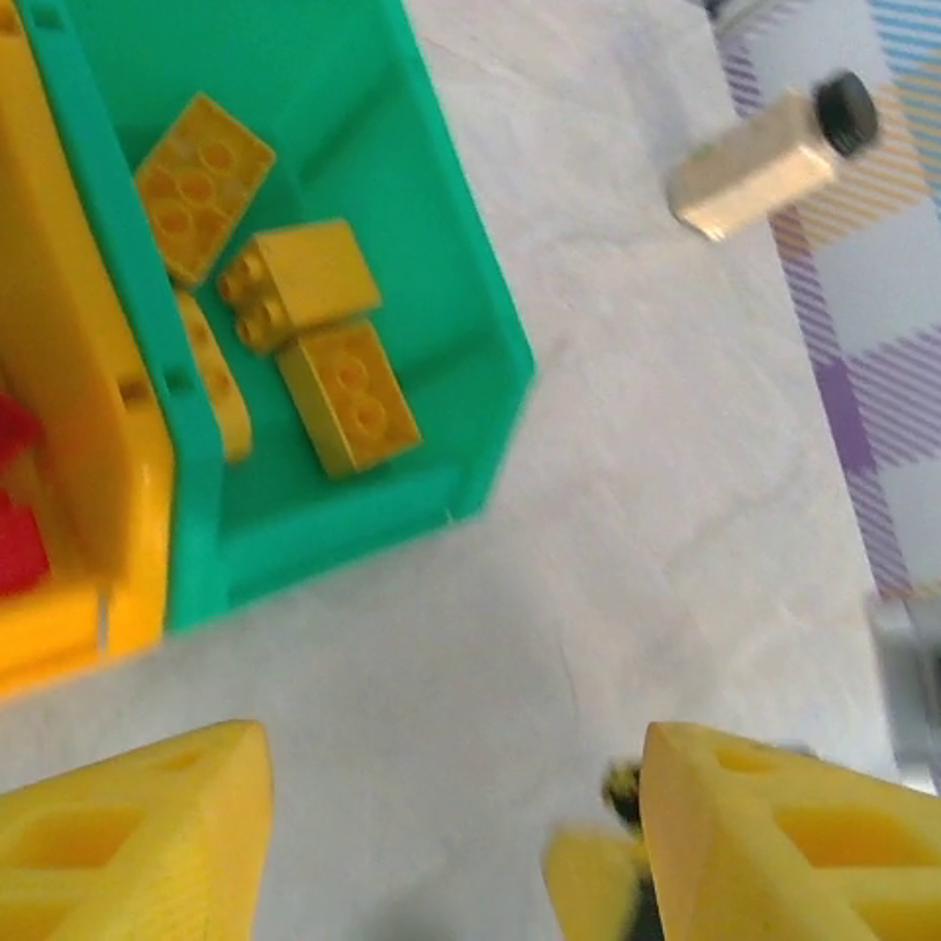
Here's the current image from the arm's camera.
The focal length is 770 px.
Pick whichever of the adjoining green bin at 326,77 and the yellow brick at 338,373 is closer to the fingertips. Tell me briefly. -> closer: the yellow brick
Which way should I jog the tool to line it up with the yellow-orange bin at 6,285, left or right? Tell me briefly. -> Should be left.
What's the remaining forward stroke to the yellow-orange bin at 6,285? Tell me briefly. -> 128 millimeters along the approach axis.
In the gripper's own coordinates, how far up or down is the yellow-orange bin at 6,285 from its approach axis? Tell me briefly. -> Roughly 30 millimeters up.
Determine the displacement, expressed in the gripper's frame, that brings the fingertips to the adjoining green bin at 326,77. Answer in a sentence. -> It's 45 millimeters left, 80 millimeters up and 237 millimeters forward in the gripper's frame.
